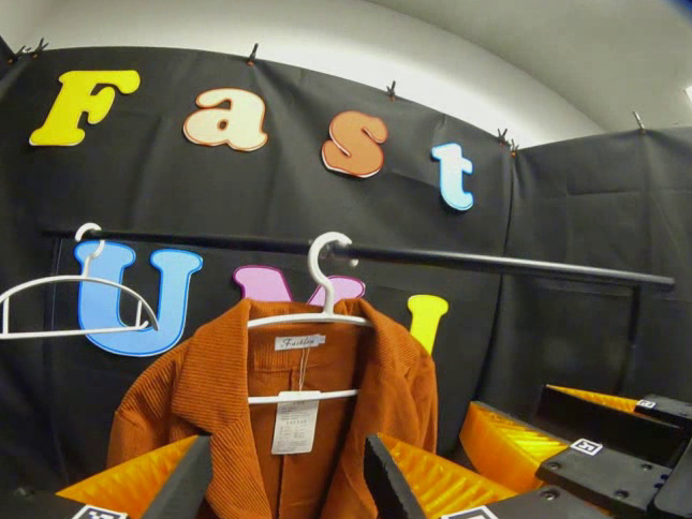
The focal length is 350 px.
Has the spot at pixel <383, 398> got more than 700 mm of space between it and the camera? No
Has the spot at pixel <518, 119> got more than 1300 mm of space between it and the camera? Yes
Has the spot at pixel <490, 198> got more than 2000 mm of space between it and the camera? No
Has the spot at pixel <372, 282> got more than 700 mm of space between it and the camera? Yes
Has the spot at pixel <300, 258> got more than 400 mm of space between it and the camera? Yes
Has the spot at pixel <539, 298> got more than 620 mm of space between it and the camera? Yes
